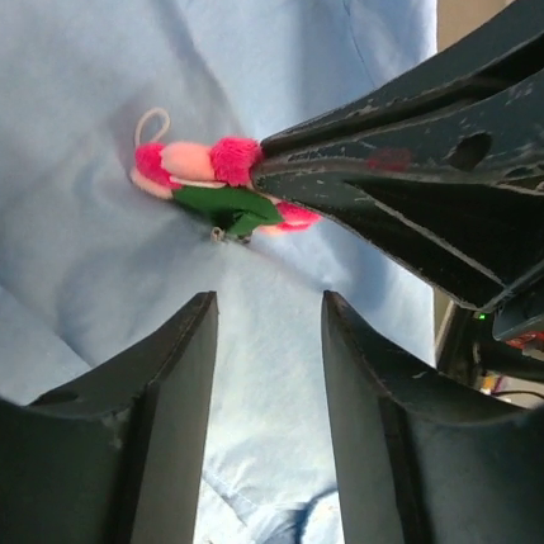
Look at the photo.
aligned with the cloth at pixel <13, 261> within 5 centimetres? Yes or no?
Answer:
No
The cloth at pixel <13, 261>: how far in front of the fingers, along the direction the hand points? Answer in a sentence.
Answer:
The gripper's remaining advance to be level with the cloth at pixel <13, 261> is 6 millimetres.
